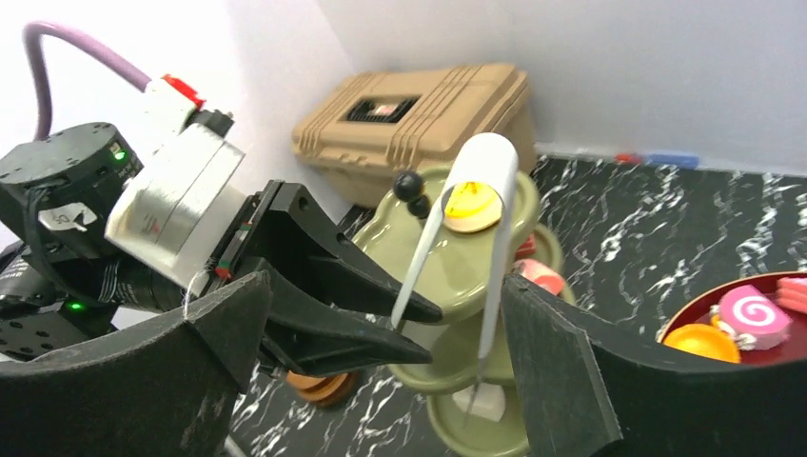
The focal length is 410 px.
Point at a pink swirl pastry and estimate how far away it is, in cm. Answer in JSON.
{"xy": [749, 313], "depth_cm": 42.6}
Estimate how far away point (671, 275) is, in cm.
52.9
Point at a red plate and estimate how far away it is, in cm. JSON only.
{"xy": [696, 316], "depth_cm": 47.3}
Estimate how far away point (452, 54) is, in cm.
77.9
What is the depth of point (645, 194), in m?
0.629
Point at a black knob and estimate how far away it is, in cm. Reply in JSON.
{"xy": [407, 186], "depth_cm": 35.9}
